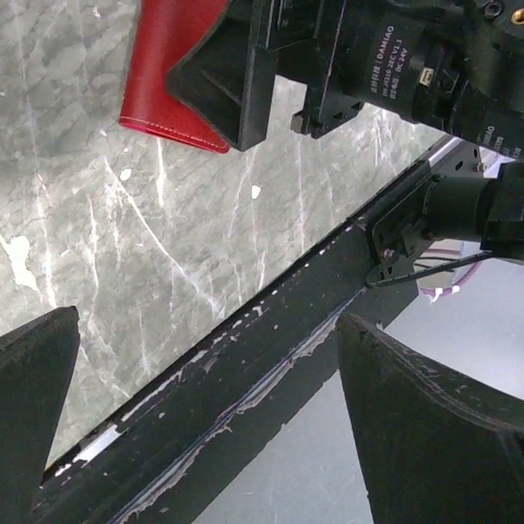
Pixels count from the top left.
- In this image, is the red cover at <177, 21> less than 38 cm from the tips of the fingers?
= yep
